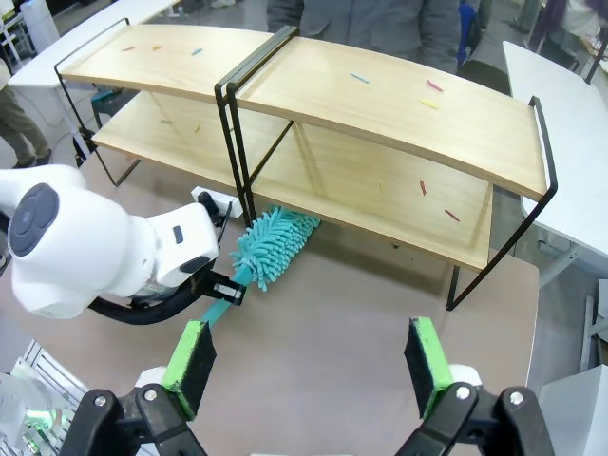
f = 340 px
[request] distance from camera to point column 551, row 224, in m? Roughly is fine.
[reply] 0.71 m
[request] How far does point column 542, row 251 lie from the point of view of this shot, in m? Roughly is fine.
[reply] 1.44 m
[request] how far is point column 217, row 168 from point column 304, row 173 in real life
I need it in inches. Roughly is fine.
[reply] 6 in
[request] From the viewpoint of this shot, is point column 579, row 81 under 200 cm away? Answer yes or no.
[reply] yes
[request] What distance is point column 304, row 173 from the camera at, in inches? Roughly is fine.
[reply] 22 in
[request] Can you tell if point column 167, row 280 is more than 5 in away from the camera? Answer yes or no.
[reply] yes
